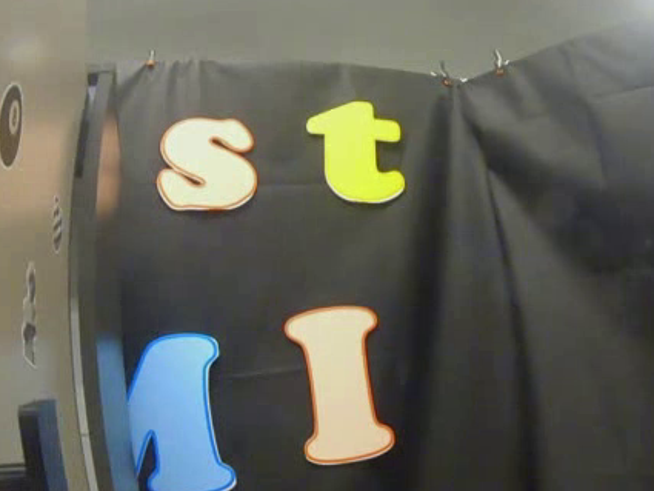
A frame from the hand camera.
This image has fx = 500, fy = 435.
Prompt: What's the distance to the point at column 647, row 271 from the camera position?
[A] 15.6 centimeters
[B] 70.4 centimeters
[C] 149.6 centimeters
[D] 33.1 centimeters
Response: B

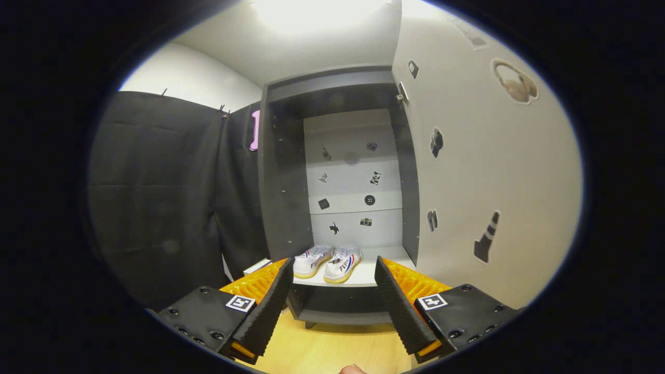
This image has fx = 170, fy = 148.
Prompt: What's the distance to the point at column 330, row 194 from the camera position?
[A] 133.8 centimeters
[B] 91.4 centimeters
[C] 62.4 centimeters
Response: C

